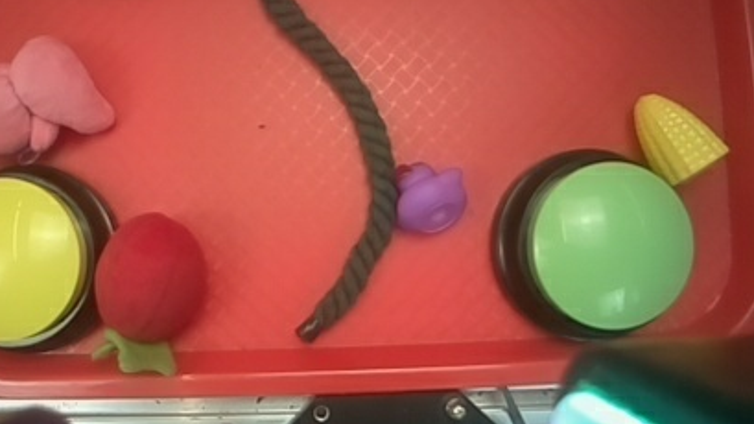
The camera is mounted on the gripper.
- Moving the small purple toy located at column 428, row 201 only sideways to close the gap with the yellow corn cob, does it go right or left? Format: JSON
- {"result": "right"}
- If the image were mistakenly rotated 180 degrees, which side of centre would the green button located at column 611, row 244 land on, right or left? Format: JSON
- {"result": "left"}
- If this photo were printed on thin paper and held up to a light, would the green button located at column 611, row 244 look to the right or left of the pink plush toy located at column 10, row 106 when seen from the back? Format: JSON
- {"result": "left"}
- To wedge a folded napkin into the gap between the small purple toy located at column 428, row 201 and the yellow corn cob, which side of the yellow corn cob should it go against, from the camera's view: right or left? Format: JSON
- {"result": "left"}
